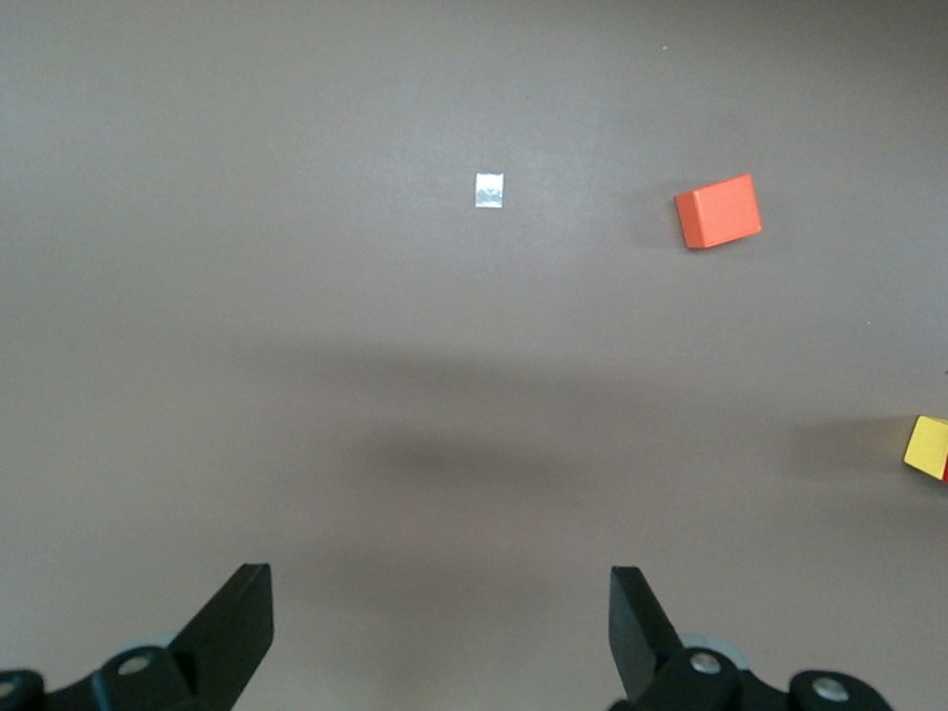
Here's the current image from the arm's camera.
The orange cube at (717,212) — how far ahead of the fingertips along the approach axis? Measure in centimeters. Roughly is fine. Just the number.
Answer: 32
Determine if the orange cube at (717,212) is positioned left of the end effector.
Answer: no
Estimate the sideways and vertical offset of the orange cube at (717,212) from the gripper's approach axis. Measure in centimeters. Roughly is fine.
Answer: 21 to the right, then 16 up
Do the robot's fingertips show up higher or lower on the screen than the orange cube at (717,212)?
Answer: lower
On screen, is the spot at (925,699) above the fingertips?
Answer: no
